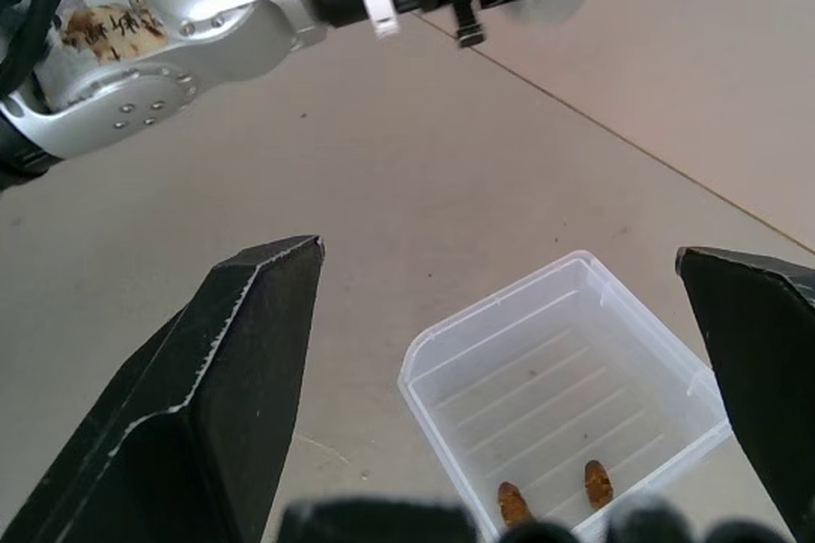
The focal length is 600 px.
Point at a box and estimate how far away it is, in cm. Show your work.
Position in the image: (557, 375)
Edge pixels: (448, 472), (680, 341)
Size in the image = sqrt((680 - 448)^2 + (472 - 341)^2) = 266 px
True size: about 12.0 cm
Depth = focal length * true size / size in the image = 600 * 12.0 / 266 = 27.1 cm
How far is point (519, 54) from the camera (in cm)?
48.8
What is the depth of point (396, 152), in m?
0.413
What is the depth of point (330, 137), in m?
0.430
